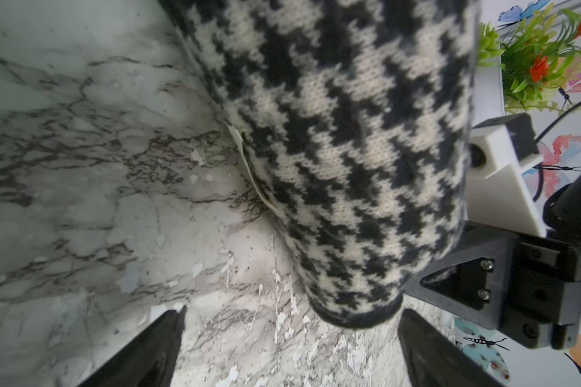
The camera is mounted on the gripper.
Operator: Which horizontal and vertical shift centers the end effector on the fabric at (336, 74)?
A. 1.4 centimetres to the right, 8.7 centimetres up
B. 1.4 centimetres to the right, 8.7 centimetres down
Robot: A. 1.4 centimetres to the right, 8.7 centimetres up
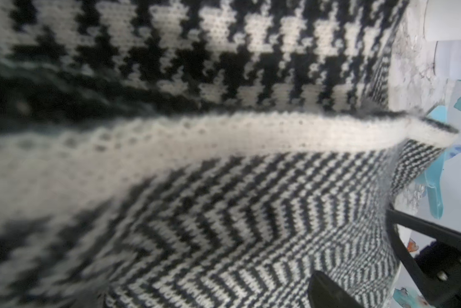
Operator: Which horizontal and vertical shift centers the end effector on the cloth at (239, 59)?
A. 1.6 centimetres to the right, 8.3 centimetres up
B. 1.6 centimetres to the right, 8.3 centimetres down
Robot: A. 1.6 centimetres to the right, 8.3 centimetres up
